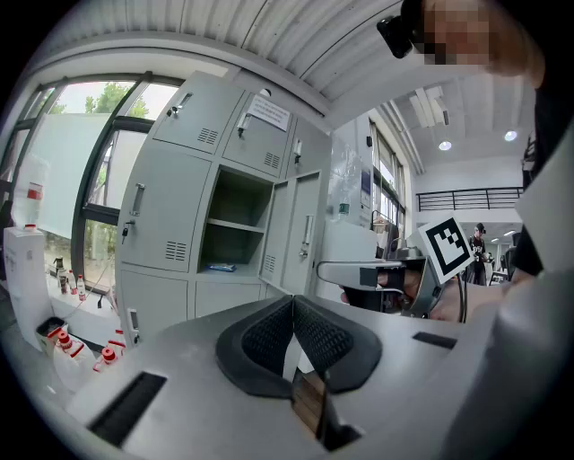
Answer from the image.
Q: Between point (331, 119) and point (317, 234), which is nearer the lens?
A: point (317, 234)
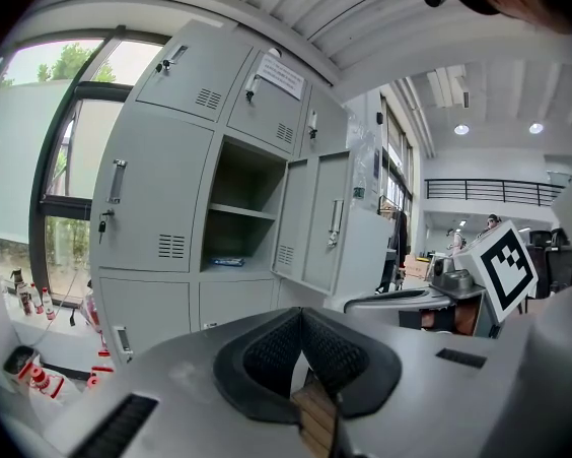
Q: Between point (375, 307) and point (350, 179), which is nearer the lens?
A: point (375, 307)
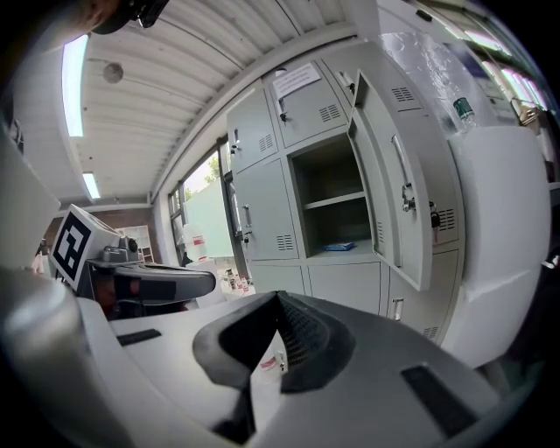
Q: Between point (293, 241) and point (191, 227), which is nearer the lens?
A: point (293, 241)
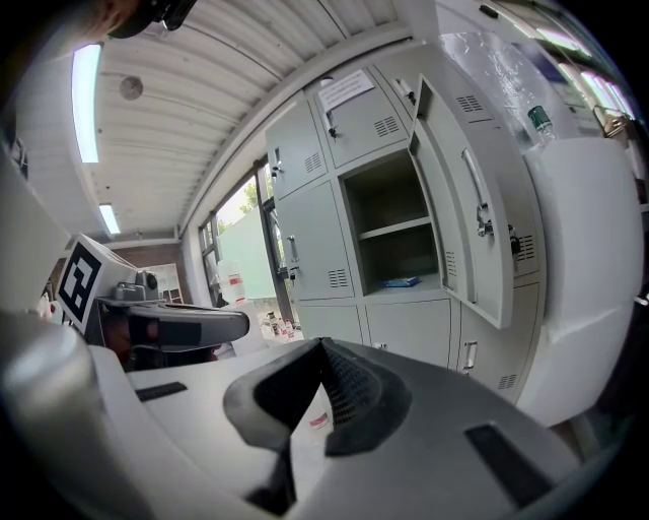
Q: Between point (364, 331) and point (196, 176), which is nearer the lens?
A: point (364, 331)
